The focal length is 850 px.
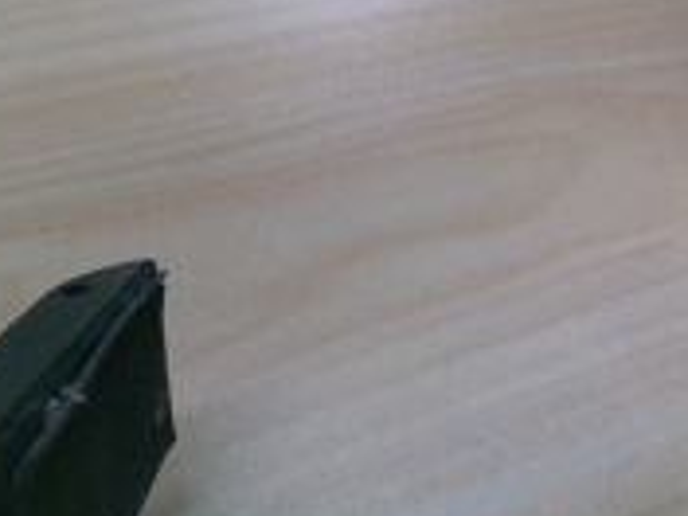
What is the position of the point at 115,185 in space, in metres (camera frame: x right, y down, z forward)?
(-0.037, -0.012, 0.139)

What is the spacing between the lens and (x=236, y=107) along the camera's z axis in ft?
0.491

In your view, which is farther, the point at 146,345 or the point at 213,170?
the point at 213,170

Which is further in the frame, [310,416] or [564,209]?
[564,209]

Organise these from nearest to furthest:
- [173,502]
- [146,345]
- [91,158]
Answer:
[146,345] → [173,502] → [91,158]

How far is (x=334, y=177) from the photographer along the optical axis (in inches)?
5.62

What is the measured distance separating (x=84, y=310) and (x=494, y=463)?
62 millimetres

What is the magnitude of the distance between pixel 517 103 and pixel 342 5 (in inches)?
1.56

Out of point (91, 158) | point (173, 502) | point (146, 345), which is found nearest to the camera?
point (146, 345)

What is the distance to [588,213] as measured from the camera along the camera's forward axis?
14.3 centimetres

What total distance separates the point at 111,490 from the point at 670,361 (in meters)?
0.087

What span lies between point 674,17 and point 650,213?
2.05 inches

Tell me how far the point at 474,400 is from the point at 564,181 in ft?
0.148

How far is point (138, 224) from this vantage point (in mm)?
136

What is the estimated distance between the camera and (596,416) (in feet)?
0.403

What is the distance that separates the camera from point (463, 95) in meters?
0.155

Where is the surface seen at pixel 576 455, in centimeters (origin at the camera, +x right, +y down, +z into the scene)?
(3.3, 2.8, 12.0)

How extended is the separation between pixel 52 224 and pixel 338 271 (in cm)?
4.5

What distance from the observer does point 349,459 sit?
0.386 ft

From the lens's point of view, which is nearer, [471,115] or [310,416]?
[310,416]

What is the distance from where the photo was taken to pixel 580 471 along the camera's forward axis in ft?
0.389

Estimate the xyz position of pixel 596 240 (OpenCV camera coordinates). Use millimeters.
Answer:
(42, -3, 139)

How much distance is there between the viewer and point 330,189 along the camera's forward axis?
141 millimetres
